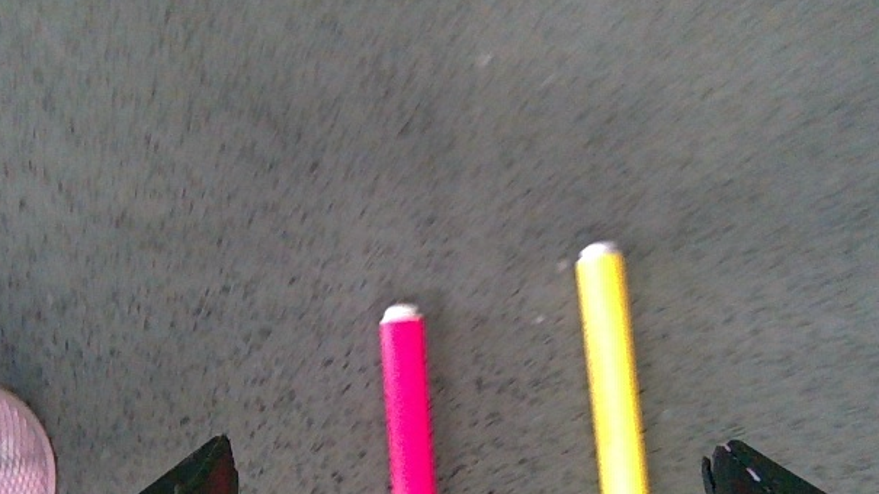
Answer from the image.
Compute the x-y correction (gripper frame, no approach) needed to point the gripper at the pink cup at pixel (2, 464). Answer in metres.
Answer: 0.161 metres to the left, 0.081 metres down.
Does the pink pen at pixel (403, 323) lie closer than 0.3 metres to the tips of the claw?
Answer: Yes.
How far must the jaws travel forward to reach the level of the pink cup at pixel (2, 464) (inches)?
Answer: 3.2 inches.
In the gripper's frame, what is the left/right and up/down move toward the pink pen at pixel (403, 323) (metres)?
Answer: 0.012 metres to the left, 0.035 metres down.
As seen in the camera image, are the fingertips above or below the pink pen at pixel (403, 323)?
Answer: Below.
